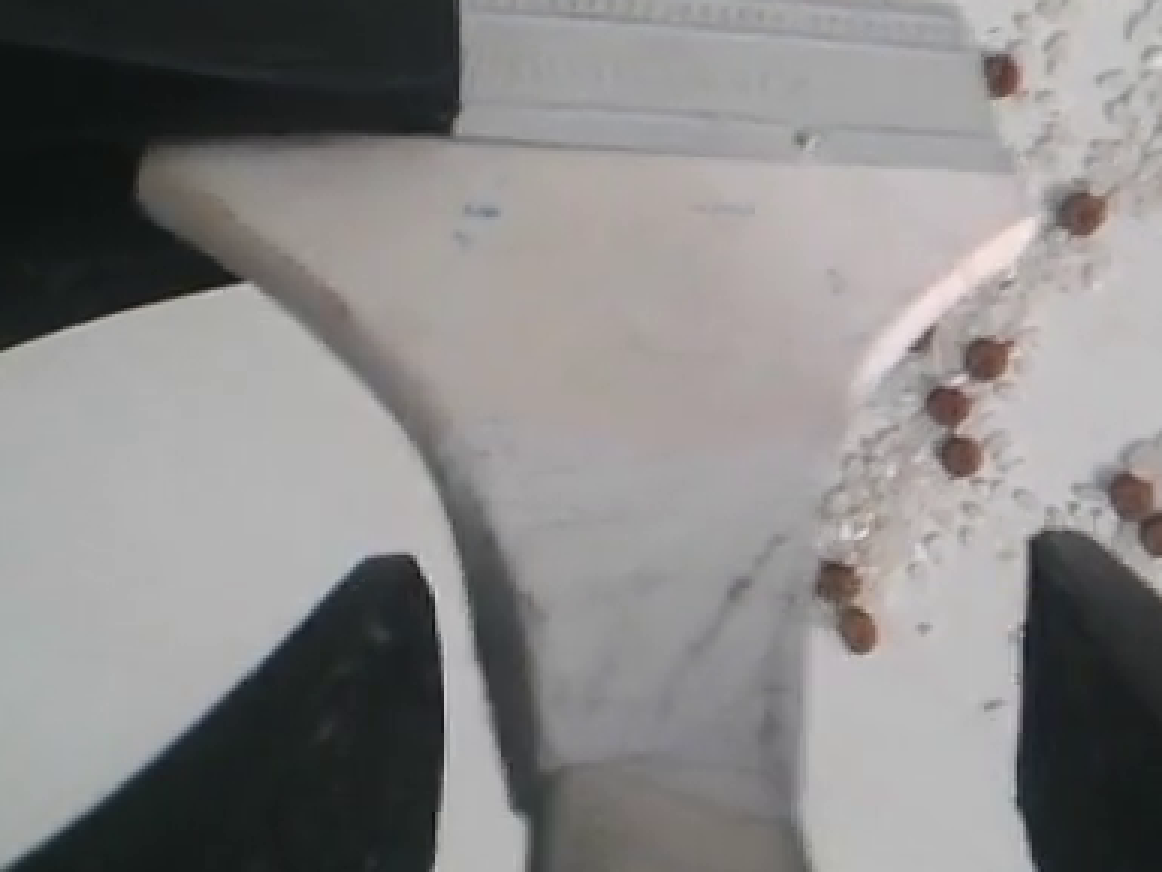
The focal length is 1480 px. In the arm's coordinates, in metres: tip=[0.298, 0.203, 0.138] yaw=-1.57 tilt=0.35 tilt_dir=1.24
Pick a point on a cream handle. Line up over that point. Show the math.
Cream handle: at (647, 360)
Spot straight below the gripper: (720, 659)
Error right in the image ~ -0.011 m
Error up in the image ~ 0.021 m
Image right, in the arm's axes = (cos(yaw), sin(yaw)) = (cos(-1.57), sin(-1.57)) = (0.001, -1.000)
Image up, in the arm's axes = (-sin(yaw), cos(yaw)) = (1.000, 0.001)
Move = error right * image right + error up * image up = -0.011 * (0.001, -1.000) + 0.021 * (1.000, 0.001) = (0.021, 0.011) m
Goal = tip + move = (0.298, 0.203) + (0.021, 0.011) = (0.319, 0.214) m
Length of the move = sqrt(0.021**2 + 0.011**2) = 0.024 m
Lined up before moving (within 0.02 m)? 0.024 >= 0.02, so no
